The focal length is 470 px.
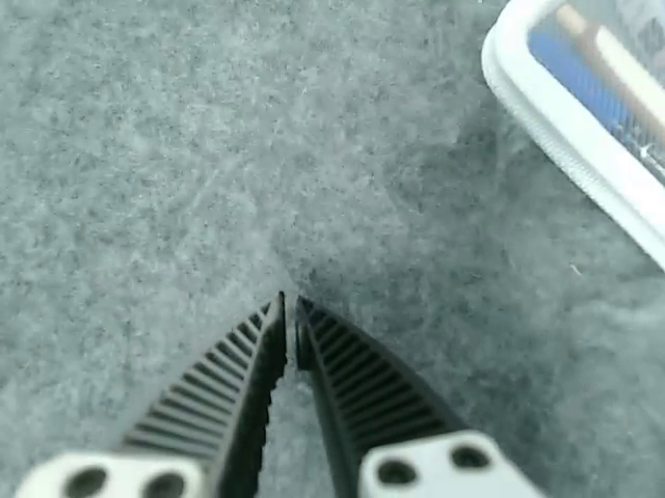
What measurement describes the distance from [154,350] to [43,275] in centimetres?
4.7

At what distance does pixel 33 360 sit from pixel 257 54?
5.01 inches

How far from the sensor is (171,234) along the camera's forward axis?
15.7 centimetres

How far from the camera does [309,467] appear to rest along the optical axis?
5.41 inches

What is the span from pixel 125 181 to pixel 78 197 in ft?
0.06

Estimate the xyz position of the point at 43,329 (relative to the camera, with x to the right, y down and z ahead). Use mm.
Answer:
(-95, 25, 154)

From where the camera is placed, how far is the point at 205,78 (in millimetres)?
167

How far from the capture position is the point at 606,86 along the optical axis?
15.1 centimetres

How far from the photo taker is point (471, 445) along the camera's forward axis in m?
0.08

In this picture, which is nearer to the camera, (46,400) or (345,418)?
(345,418)

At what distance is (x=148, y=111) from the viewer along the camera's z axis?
6.55 inches

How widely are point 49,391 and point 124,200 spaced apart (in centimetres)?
6.6

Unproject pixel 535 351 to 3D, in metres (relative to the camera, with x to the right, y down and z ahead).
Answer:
(0.061, 0.030, 0.142)

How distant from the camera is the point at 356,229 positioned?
153 mm

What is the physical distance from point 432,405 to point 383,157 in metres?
0.09

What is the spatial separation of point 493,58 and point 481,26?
0.046 feet

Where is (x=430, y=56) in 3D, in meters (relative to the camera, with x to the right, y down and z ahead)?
(0.033, -0.066, 0.159)

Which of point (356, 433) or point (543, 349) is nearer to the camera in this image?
point (356, 433)

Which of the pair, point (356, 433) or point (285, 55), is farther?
point (285, 55)

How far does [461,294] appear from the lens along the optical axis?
14.7cm

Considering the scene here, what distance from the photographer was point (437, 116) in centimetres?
15.5
